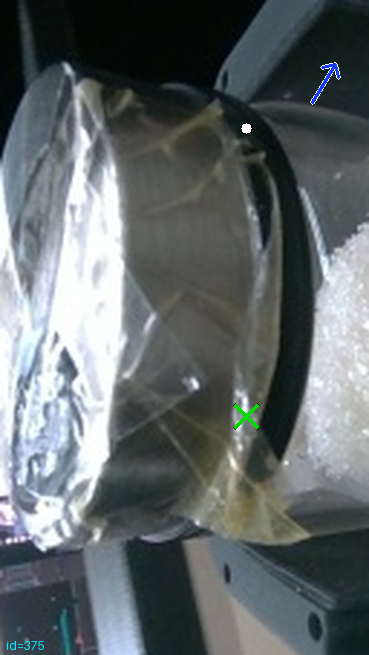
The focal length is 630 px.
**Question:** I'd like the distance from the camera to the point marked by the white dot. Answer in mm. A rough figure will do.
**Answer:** 73

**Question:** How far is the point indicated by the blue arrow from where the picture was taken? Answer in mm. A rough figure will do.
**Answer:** 88

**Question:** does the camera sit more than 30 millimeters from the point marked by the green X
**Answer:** Yes.

